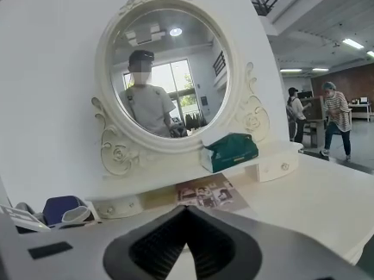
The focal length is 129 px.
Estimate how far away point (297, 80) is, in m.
3.25
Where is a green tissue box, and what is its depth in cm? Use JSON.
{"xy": [228, 151], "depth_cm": 33.2}
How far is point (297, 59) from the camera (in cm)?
292.8
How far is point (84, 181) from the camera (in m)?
0.44
